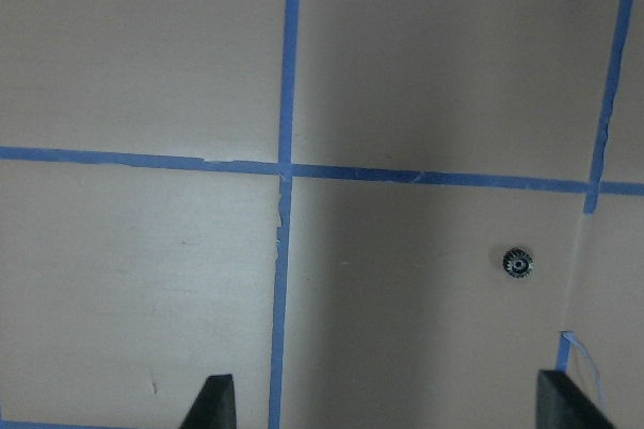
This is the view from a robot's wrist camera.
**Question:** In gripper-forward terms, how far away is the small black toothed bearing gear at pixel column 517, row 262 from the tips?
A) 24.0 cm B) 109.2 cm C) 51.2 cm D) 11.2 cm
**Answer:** A

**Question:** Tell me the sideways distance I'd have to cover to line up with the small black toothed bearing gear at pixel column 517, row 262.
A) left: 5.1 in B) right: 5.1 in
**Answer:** B

